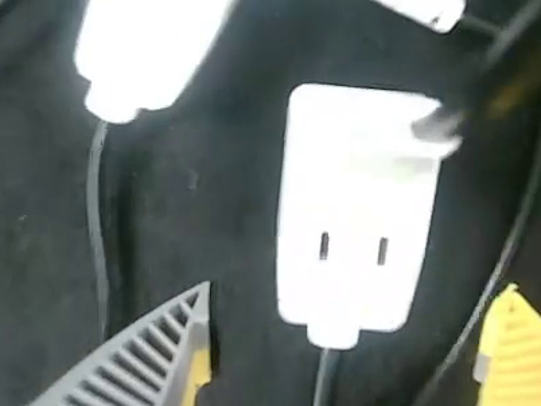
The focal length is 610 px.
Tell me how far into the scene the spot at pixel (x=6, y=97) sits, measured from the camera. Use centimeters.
Roughly 13.5 centimeters.

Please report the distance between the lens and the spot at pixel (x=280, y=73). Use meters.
The depth is 0.134 meters.

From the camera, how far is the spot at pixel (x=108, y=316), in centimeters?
14.7 centimeters.

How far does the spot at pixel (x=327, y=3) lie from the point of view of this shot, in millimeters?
It's roughly 131 millimeters from the lens.

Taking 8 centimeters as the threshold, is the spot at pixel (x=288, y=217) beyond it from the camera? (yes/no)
Yes

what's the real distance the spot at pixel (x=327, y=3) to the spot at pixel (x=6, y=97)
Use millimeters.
74 millimeters or so.

